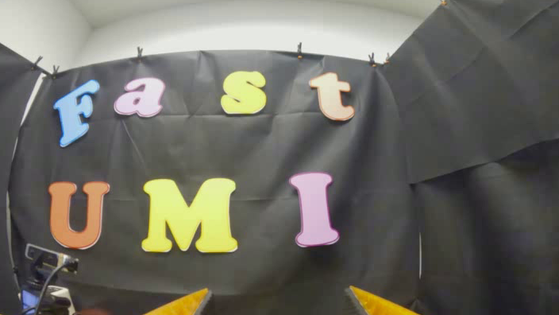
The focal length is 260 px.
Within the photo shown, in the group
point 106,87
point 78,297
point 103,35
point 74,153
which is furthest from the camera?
point 103,35

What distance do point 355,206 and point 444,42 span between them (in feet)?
2.835

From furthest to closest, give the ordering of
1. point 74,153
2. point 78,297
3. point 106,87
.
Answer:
point 106,87 → point 74,153 → point 78,297

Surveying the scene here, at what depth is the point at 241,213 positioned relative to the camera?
88.2cm

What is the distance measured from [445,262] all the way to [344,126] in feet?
2.456

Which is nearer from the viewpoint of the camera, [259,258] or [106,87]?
[259,258]

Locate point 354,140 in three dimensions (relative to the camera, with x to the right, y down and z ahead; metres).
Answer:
(0.314, -0.087, 1.038)

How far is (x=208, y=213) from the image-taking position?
86.2 cm

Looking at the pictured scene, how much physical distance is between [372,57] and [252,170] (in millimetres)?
1029

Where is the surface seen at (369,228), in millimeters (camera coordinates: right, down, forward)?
(359, 308, 921)

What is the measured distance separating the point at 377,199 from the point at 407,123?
418 mm

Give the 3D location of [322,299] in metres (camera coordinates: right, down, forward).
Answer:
(0.166, 0.584, 0.791)

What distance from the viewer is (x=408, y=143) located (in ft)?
3.382

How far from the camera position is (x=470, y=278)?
57.0 cm

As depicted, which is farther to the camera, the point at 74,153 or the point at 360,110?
the point at 360,110

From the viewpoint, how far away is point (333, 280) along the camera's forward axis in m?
0.826

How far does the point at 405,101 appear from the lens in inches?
41.45

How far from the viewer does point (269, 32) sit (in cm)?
138.6

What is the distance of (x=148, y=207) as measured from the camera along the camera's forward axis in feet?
2.729

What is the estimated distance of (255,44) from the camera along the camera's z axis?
1287 mm

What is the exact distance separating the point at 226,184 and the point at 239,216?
14.5cm

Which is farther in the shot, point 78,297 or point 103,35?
point 103,35

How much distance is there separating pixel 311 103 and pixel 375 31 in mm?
1243
